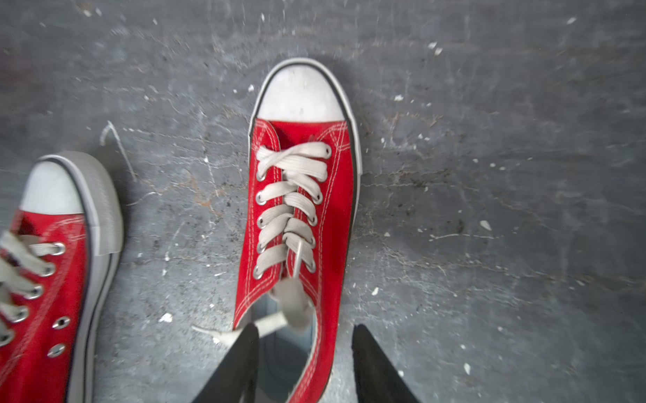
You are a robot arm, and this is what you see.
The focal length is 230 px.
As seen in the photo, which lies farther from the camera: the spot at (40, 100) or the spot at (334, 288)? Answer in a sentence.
Of the spot at (40, 100) and the spot at (334, 288), the more remote from the camera is the spot at (40, 100).
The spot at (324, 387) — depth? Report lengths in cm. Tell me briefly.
The depth of the spot at (324, 387) is 15.9 centimeters.
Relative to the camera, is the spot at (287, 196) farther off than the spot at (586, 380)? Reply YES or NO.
NO
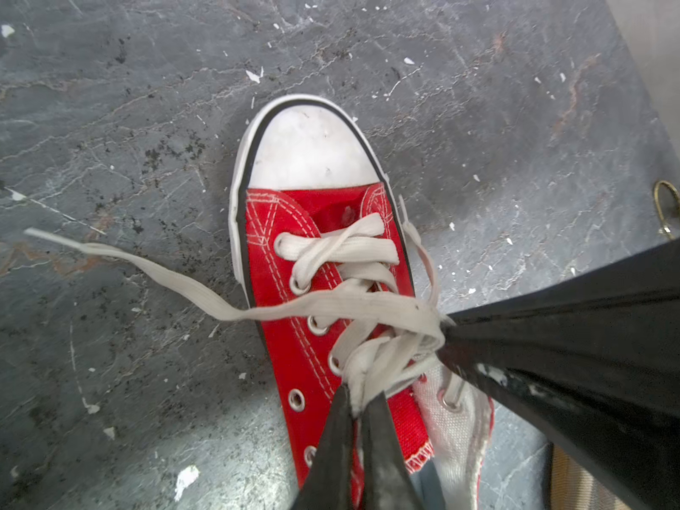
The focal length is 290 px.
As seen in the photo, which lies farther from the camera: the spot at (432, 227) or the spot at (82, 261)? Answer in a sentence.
Of the spot at (432, 227) and the spot at (82, 261), the more remote from the camera is the spot at (432, 227).
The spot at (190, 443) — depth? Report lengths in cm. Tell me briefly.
The depth of the spot at (190, 443) is 14.1 centimeters.
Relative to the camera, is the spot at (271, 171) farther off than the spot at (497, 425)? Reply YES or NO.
NO
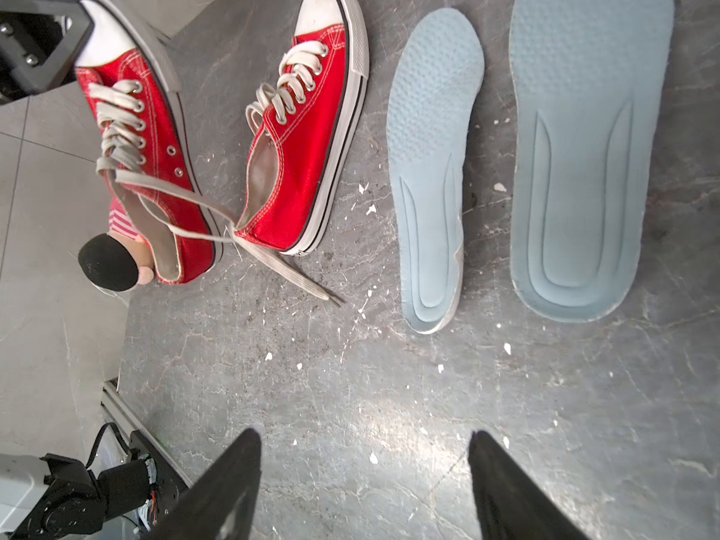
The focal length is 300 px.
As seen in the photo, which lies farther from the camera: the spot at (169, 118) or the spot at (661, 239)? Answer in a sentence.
Of the spot at (169, 118) and the spot at (661, 239), the more remote from the camera is the spot at (169, 118).
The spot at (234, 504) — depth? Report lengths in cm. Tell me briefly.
The depth of the spot at (234, 504) is 7.8 centimeters.
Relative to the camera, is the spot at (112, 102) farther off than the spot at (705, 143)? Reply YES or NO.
YES
